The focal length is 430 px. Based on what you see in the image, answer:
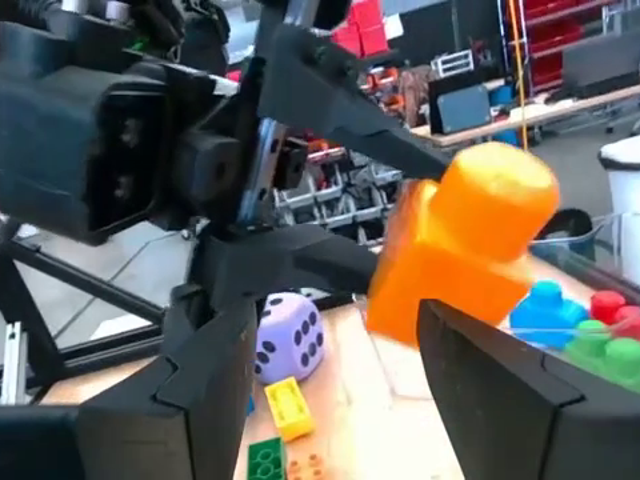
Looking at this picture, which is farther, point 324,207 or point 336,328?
point 324,207

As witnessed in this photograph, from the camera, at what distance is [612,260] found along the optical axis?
1.642 feet

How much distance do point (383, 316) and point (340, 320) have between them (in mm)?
457

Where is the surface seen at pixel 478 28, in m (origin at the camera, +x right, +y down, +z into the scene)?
(1.666, -2.240, 4.628)

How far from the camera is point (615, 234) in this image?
47.9 cm

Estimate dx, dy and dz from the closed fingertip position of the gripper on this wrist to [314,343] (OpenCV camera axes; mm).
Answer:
(-11, 98, 377)

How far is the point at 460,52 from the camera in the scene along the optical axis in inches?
177.48

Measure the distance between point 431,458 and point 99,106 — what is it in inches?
13.62

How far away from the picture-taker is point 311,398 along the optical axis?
448 mm

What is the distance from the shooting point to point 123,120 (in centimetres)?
12.3

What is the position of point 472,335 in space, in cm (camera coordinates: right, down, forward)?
(2.9, 1.8, 8.2)

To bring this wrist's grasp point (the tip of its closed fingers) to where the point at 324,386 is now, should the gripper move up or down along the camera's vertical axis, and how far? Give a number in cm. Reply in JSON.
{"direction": "down", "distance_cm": 13.8}

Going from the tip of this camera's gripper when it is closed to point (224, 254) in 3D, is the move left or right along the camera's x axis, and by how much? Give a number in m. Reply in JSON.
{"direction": "left", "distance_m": 0.038}

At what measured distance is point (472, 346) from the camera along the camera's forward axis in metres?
0.079

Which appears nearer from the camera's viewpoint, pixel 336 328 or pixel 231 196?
pixel 231 196

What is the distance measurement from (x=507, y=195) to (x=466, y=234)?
0.048ft

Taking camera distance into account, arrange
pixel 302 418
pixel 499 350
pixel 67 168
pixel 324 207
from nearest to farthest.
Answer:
1. pixel 499 350
2. pixel 67 168
3. pixel 302 418
4. pixel 324 207

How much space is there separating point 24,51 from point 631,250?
532 mm

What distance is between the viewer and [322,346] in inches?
20.01

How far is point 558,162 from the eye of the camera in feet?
12.383

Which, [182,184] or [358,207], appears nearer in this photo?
[182,184]

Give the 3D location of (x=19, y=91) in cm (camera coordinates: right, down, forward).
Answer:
(-8.0, -4.0, 10.9)

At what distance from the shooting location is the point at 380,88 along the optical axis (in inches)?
83.85

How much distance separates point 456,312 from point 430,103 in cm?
222.3

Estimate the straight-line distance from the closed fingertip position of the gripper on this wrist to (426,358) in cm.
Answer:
2.4

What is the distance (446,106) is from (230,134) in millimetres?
2151

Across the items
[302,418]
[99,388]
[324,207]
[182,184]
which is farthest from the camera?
[324,207]
